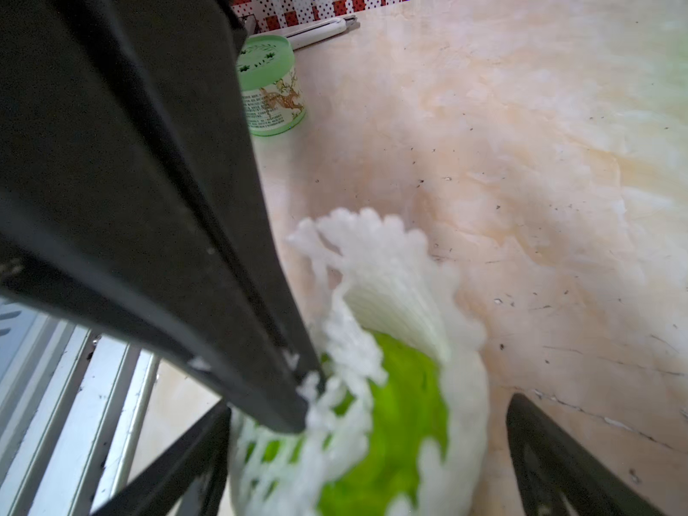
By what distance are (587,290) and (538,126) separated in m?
0.133

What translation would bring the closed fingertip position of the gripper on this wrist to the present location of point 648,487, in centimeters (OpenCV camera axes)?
(10.4, 3.0, 0.4)

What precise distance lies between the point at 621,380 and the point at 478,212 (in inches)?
4.12

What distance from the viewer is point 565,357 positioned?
12.7cm

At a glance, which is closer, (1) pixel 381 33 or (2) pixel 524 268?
(2) pixel 524 268

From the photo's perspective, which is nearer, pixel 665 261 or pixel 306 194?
pixel 665 261

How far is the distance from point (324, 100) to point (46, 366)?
0.897 feet

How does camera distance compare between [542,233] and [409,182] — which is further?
[409,182]

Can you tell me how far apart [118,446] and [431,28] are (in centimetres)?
43.8

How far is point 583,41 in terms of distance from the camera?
0.856 feet

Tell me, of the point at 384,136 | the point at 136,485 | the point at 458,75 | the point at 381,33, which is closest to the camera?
the point at 136,485

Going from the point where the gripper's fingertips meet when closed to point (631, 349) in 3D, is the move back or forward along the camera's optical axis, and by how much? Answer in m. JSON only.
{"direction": "forward", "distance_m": 0.027}

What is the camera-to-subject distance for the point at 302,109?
26.9 cm

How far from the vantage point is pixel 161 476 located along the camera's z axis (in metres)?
0.070

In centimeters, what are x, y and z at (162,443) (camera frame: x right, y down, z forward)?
(-8.6, 8.3, 14.7)

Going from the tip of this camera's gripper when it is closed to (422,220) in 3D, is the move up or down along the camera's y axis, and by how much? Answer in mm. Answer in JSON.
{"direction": "up", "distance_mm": 72}

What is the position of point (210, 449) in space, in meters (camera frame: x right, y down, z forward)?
(-0.038, 0.051, 0.087)

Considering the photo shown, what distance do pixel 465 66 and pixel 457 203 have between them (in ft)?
0.564

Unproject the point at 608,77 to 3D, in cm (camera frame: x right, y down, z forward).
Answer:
(22.5, -14.3, 22.6)

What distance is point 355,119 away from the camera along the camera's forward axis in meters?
0.259

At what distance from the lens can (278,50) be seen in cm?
24.2

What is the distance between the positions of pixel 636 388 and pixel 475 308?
70 mm

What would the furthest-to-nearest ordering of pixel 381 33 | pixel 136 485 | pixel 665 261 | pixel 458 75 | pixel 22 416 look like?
1. pixel 381 33
2. pixel 458 75
3. pixel 22 416
4. pixel 665 261
5. pixel 136 485

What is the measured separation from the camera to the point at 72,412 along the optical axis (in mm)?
163

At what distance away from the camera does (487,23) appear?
314 millimetres

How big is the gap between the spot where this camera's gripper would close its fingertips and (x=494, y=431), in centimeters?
6.3

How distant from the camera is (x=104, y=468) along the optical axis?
0.146m
